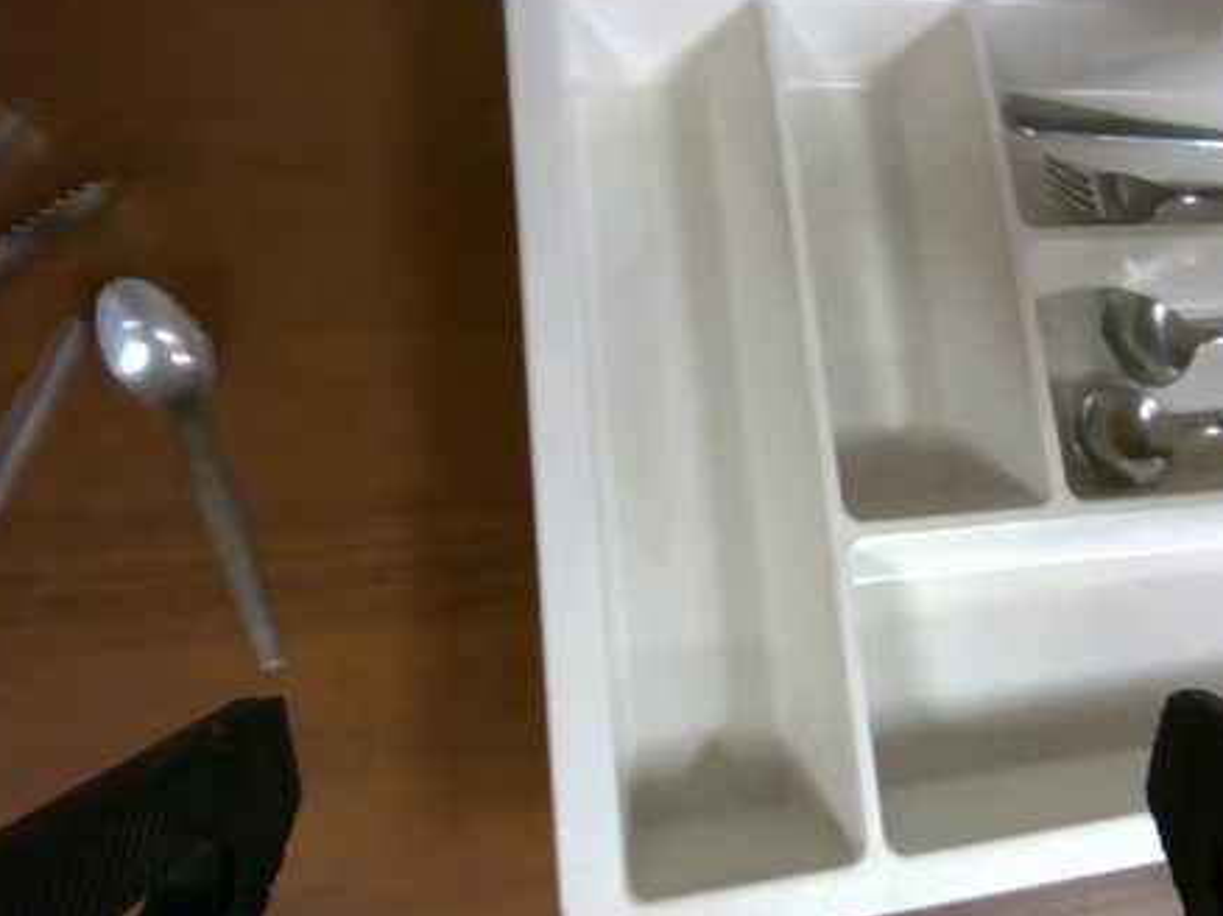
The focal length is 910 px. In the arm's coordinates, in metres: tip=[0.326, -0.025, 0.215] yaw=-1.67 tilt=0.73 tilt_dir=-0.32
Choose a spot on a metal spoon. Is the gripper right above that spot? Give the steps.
Metal spoon: at (1132, 431)
Where the gripper would land: (606, 687)
Error right in the image: about 0.208 m
Error up in the image: about 0.098 m
Image right, in the arm's axes = (cos(yaw), sin(yaw)) = (cos(-1.67), sin(-1.67)) = (-0.099, -0.995)
Image up, in the arm's axes = (-sin(yaw), cos(yaw)) = (0.995, -0.099)
Move = error right * image right + error up * image up = 0.208 * (-0.099, -0.995) + 0.098 * (0.995, -0.099) = (0.077, -0.217) m
New position = tip + move = (0.326, -0.025) + (0.077, -0.217) = (0.403, -0.242) m
Distance to move = sqrt(0.077^2 + (-0.217)^2) = 0.230 m
Lined up (within 0.02 m)? 0.230 >= 0.02, so no
